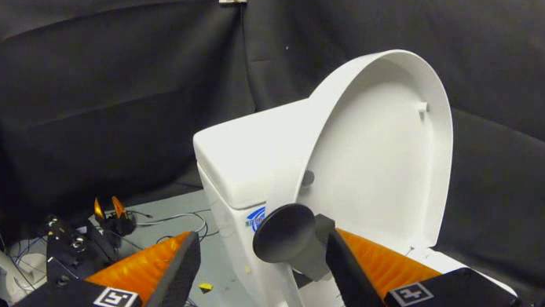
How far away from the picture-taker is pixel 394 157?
27.7 cm

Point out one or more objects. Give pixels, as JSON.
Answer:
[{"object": "white toilet", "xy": [242, 156]}, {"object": "black round knob", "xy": [285, 232]}]

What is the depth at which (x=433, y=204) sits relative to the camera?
1.159 ft

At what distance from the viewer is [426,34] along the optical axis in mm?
475

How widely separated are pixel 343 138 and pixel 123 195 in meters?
1.025

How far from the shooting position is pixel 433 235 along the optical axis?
36.3cm

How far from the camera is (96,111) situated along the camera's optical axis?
0.721m

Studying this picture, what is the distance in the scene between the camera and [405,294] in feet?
0.230

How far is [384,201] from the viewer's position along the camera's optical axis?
0.289 m

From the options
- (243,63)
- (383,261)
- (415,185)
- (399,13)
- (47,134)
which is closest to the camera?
(383,261)

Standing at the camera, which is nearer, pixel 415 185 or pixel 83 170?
pixel 415 185

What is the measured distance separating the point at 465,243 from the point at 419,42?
2.154 ft

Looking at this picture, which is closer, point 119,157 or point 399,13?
point 399,13

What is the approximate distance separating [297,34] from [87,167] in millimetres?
974

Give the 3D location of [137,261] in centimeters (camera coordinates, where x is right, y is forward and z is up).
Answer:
(-6.6, 10.6, -6.3)

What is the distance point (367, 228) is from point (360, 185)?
0.080 meters

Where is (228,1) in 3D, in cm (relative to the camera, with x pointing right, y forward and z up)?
(-16.7, 82.3, 67.4)

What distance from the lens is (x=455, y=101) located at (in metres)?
0.487
